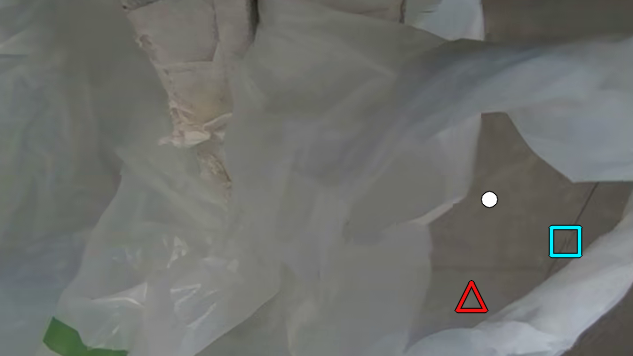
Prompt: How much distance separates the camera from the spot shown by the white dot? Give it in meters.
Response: 1.14

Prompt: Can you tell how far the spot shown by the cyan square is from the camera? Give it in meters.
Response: 1.23

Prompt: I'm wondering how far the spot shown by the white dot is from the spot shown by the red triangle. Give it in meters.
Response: 0.36

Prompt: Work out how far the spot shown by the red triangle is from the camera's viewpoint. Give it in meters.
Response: 1.40

